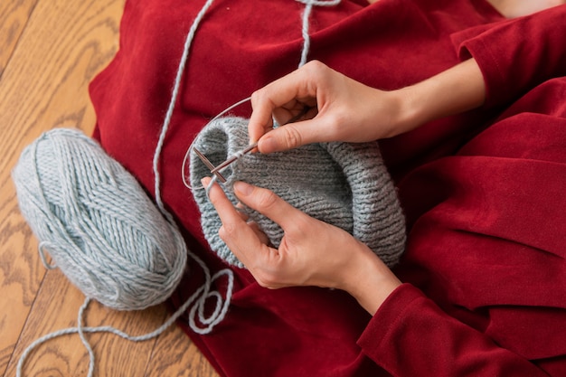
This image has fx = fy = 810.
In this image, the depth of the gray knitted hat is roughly 79 centimeters.
